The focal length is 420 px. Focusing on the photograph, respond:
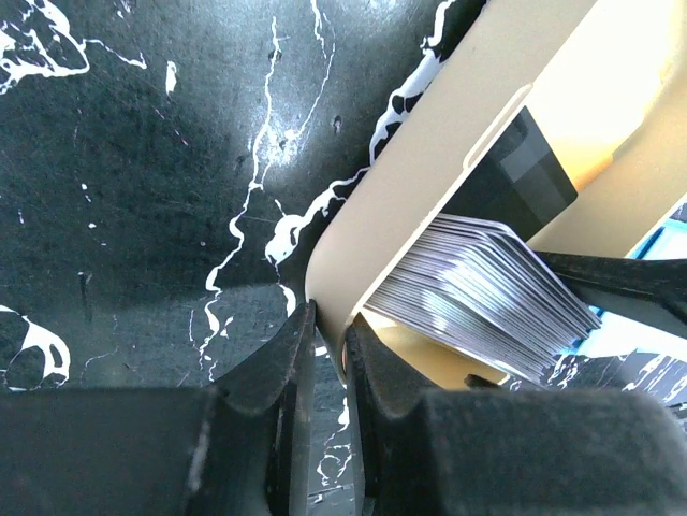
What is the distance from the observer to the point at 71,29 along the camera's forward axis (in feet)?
0.32

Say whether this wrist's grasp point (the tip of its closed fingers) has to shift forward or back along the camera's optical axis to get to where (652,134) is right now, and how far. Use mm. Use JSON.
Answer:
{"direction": "forward", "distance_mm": 23}

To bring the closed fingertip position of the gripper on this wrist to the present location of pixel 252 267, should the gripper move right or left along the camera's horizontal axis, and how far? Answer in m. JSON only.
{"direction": "left", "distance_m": 0.028}

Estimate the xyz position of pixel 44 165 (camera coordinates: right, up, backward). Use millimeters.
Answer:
(-78, 25, -111)

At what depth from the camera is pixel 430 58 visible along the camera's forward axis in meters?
0.14

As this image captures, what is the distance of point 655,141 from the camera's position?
0.560 feet

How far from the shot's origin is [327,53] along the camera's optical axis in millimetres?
122

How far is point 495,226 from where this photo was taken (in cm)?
12.6

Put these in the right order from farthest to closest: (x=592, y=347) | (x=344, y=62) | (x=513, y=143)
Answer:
1. (x=592, y=347)
2. (x=513, y=143)
3. (x=344, y=62)

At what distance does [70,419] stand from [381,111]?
12.8 cm

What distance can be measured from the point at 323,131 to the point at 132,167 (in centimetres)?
5.8

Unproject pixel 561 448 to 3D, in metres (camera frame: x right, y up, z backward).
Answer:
(0.017, -0.014, -0.031)

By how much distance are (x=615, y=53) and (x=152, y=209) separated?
0.568 ft

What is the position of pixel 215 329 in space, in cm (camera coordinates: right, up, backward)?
(-4.7, -2.7, -16.3)

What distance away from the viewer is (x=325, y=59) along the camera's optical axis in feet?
0.40

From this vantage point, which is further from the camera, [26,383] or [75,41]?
[26,383]

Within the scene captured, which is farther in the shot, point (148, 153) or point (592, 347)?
point (592, 347)

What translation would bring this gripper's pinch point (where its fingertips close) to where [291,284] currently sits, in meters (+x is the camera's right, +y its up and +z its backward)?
(-0.016, 0.010, -0.016)

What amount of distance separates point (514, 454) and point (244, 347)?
15.4 cm

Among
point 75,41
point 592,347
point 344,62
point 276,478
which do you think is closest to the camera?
point 276,478

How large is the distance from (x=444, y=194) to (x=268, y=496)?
3.16 inches

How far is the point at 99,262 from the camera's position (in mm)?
131

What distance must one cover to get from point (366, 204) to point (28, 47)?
9.4 cm

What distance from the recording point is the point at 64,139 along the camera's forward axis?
10.9cm

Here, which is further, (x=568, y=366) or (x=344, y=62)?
(x=568, y=366)

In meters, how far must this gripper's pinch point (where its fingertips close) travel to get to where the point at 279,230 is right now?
0.04

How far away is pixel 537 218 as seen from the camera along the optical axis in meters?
0.18
